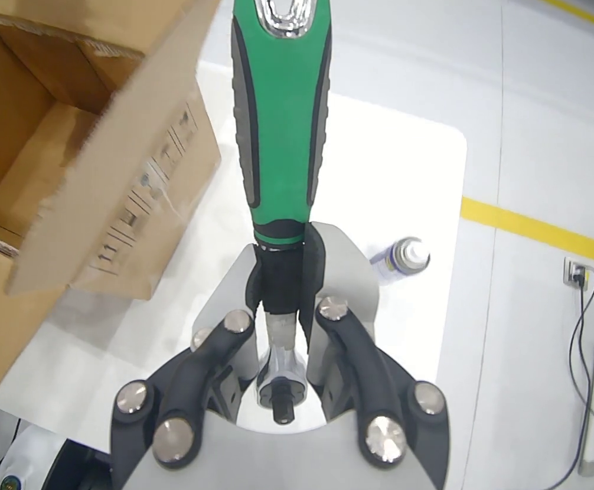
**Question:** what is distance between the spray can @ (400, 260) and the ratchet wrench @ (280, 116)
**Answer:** Straight line: 268 millimeters.

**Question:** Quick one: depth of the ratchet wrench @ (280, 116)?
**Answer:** Maybe 84 millimeters.

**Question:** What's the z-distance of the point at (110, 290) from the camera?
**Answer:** Estimated at 283 millimeters.

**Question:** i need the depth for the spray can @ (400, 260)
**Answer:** About 318 millimeters.

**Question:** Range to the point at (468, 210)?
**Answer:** The point at (468, 210) sits about 1116 millimeters away.

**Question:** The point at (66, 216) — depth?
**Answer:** About 160 millimeters.

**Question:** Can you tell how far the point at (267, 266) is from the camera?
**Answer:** Depth: 116 millimeters.

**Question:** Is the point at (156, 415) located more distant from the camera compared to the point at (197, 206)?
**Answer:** no

